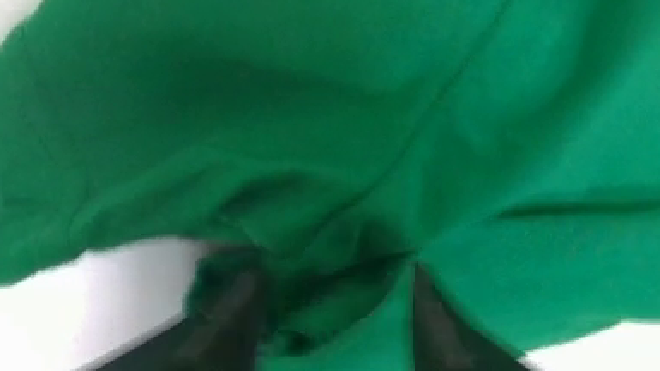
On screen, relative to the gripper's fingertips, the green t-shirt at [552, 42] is higher.
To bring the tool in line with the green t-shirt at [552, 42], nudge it right.
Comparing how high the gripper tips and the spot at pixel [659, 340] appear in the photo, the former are higher.
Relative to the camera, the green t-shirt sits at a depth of 0.188 m.
